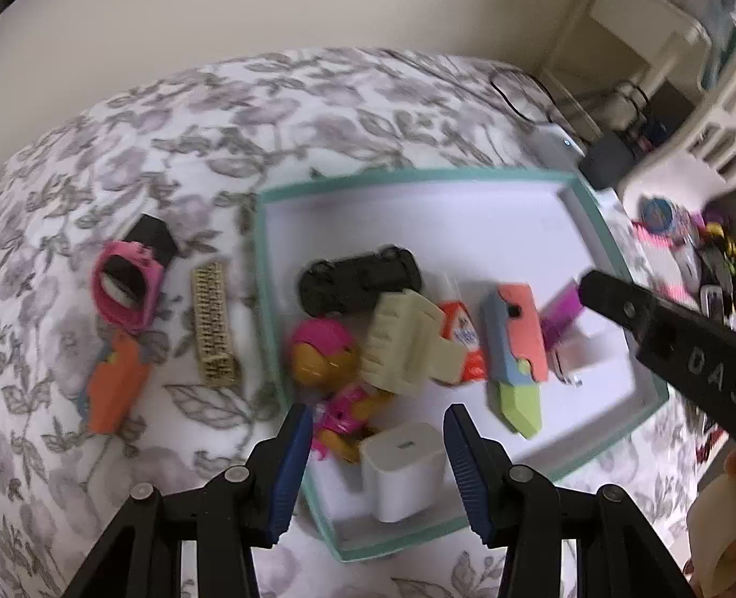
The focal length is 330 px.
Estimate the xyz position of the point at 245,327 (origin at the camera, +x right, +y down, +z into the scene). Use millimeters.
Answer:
(-80, 17, 204)

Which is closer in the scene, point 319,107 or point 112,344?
point 112,344

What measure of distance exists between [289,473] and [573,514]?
3.09 inches

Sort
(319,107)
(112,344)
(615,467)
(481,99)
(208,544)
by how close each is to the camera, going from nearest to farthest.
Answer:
(208,544) → (112,344) → (615,467) → (319,107) → (481,99)

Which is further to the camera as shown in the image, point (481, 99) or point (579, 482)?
point (481, 99)

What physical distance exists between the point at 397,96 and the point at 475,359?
0.963 feet

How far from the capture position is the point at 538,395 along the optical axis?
18.9cm

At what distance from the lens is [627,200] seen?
1.046 feet

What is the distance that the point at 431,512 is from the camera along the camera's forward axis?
16.8cm

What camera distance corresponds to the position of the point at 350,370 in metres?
0.168

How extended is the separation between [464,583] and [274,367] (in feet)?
0.624

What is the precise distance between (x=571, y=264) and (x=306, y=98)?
12.25 inches

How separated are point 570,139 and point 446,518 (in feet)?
1.295

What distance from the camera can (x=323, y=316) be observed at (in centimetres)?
18.4

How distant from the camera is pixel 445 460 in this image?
14.6 centimetres

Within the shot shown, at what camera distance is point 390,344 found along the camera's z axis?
0.163 metres

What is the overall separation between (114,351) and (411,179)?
0.802ft

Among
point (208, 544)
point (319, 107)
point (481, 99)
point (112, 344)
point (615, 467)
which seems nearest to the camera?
point (208, 544)

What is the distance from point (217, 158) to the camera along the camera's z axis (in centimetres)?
25.4

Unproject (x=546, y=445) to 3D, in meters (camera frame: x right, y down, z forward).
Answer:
(0.127, 0.102, 0.191)

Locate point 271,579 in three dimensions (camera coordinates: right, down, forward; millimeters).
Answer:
(-62, 171, 141)

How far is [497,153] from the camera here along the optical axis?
299 millimetres
